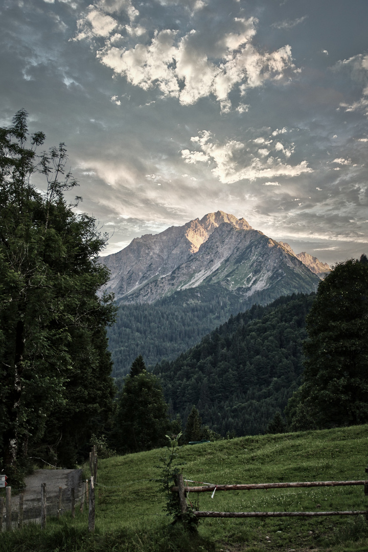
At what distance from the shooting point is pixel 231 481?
18.2m

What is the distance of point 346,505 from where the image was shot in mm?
12930

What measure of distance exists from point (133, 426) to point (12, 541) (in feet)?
146

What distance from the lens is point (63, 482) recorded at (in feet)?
73.4

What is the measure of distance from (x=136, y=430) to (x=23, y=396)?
3758 centimetres

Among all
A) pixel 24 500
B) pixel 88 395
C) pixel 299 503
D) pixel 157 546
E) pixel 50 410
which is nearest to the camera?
pixel 157 546

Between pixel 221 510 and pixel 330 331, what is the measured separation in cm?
2187

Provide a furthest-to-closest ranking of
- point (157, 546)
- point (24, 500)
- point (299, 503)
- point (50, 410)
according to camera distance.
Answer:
1. point (50, 410)
2. point (24, 500)
3. point (299, 503)
4. point (157, 546)

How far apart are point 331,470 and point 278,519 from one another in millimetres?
6293

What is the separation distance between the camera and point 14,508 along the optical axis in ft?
55.7

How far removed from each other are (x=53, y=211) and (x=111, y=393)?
2389 cm

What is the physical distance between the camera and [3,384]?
66.6ft

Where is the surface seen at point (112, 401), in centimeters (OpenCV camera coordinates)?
(-853, 1507, 3956)

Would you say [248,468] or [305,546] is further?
[248,468]

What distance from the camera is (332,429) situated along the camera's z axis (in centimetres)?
2702

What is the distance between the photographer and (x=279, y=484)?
37.2 feet

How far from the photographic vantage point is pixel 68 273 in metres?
25.7

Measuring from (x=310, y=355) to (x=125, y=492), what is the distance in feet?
73.2

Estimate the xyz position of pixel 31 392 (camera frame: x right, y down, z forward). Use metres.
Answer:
(-9.38, 7.15, 20.33)

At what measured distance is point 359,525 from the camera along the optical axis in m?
10.4

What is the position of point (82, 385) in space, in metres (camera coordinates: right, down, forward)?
(-10.67, 11.48, 34.62)

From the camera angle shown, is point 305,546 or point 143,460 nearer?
point 305,546

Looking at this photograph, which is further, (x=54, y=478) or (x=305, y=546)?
(x=54, y=478)
